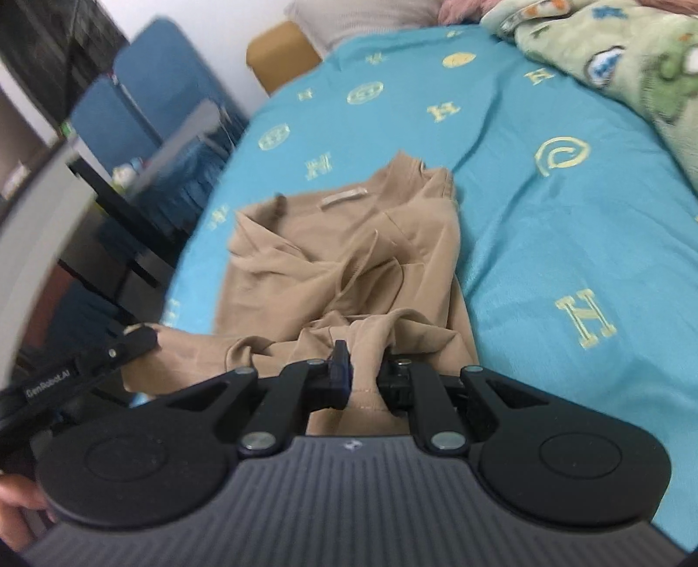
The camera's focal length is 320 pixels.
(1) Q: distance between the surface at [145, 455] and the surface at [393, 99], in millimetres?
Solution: ~558 millimetres
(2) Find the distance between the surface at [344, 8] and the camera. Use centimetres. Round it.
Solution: Roughly 68 centimetres.
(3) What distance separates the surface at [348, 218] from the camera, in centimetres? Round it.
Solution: Looks like 32 centimetres.
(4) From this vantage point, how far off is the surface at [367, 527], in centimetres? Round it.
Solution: The surface at [367, 527] sits about 4 centimetres away.
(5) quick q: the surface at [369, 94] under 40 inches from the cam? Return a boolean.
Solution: True
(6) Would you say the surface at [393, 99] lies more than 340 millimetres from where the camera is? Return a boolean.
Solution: True
